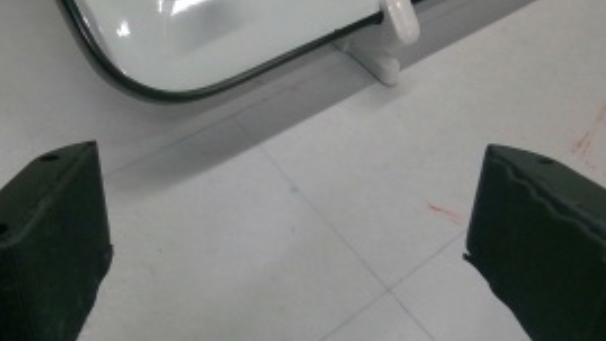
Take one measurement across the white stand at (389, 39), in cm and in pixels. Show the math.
True size ~ 3.0 cm
Edge pixels: (365, 65), (414, 13)
Apparent size = sqrt((414 - 365)**2 + (65 - 13)**2) = 71 px
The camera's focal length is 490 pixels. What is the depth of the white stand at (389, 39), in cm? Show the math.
Depth = focal length * true size / apparent size = 490 * 3.0 / 71 = 20.7 cm
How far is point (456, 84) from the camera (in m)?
0.222
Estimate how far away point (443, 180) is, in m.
0.192
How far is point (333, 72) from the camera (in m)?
0.219
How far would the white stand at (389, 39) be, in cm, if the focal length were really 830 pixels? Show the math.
Depth = focal length * true size / apparent size = 830 * 3.0 / 71 = 35.1 cm
